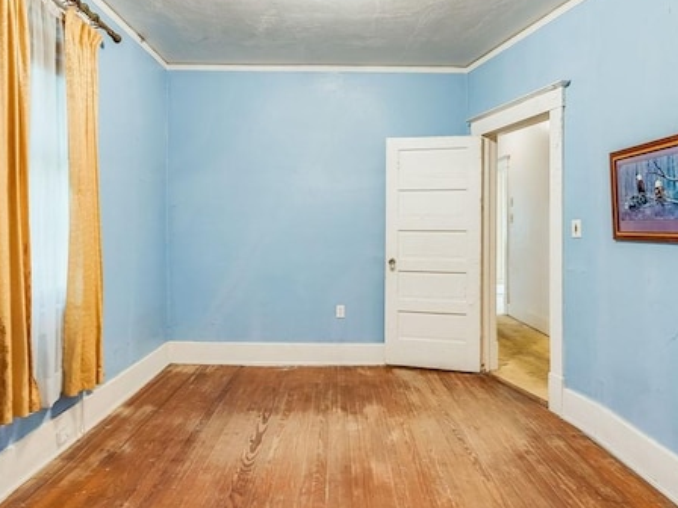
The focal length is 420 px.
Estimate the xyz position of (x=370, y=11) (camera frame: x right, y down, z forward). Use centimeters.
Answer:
(21, -165, 288)

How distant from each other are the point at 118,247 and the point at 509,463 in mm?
2817

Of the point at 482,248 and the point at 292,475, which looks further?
the point at 482,248

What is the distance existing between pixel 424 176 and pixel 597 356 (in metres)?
1.92

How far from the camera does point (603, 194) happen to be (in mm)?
2506

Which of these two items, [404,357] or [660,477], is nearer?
[660,477]

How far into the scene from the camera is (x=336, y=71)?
3882 millimetres

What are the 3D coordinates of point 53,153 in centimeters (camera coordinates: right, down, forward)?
(-145, -51, 214)

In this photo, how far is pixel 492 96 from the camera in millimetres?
3552

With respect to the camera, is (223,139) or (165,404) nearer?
(165,404)

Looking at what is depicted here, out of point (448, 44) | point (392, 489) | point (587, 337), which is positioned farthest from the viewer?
point (448, 44)

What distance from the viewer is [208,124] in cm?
388

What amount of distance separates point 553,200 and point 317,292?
2093mm

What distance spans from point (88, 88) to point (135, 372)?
6.65 feet

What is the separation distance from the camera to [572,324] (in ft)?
9.07

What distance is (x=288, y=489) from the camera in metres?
2.01

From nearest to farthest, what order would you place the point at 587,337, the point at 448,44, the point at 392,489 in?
the point at 392,489 < the point at 587,337 < the point at 448,44

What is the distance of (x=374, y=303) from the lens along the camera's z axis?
3973 millimetres

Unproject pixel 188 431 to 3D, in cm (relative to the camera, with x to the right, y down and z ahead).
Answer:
(-92, 109, 259)

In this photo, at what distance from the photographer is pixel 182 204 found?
3896 millimetres

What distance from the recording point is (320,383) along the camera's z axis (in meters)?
3.47

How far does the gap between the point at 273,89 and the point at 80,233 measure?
2265mm

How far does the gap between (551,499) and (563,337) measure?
1181 millimetres
